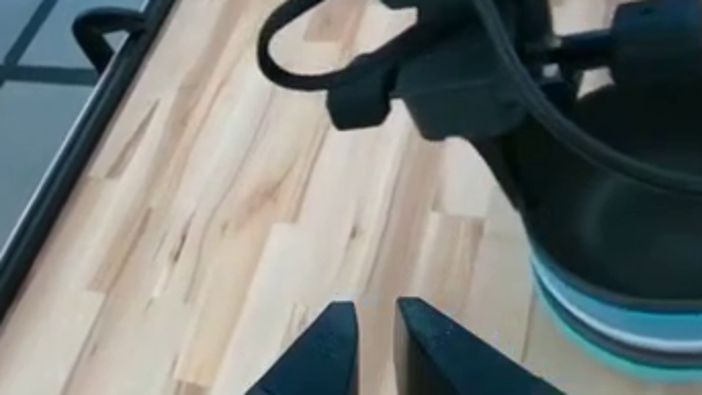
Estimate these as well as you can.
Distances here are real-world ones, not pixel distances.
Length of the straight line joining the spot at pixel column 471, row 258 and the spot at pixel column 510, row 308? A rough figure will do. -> Approximately 49 mm.
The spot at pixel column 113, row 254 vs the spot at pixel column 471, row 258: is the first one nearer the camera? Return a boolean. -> False
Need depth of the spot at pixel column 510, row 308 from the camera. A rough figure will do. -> Approximately 488 mm.
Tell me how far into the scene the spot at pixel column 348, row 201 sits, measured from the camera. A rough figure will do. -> Approximately 571 mm.
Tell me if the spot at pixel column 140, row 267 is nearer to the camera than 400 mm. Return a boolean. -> False
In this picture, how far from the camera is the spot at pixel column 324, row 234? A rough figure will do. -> Approximately 558 mm.
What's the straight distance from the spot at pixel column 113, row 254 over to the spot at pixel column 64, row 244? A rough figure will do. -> Approximately 60 mm.
